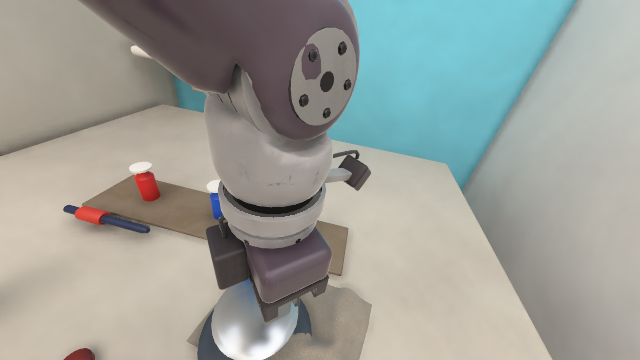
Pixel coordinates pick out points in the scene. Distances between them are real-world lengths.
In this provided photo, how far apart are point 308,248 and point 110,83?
3.620 ft

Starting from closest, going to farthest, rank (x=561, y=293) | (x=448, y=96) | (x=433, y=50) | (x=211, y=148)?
1. (x=211, y=148)
2. (x=561, y=293)
3. (x=433, y=50)
4. (x=448, y=96)

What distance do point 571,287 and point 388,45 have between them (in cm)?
88.3

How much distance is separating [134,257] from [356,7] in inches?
38.41

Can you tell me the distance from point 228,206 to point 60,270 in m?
0.477

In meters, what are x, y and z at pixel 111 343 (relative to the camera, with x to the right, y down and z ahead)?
(-0.284, 0.223, 0.308)

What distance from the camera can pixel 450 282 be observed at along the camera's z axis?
0.457 meters

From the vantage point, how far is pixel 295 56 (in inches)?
3.00

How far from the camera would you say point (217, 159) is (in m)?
0.110

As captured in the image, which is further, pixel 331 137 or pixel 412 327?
pixel 331 137

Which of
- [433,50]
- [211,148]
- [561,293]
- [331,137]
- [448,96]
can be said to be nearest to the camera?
[211,148]

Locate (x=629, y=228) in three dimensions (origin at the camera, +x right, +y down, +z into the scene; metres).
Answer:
(0.610, 0.096, 0.445)

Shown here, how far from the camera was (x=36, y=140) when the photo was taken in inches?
26.47

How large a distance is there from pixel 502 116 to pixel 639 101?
1.406 feet

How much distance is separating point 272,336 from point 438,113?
3.204 feet

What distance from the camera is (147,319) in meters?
0.336

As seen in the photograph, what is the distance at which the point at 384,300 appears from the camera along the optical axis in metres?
0.408

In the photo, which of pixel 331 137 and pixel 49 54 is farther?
pixel 331 137

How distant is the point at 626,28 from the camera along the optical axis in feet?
1.748

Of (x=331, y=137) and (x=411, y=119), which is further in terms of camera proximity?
(x=331, y=137)

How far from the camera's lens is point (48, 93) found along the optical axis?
2.215 feet

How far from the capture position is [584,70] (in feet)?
2.010

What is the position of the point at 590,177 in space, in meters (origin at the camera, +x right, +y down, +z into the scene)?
(0.643, -0.006, 0.537)
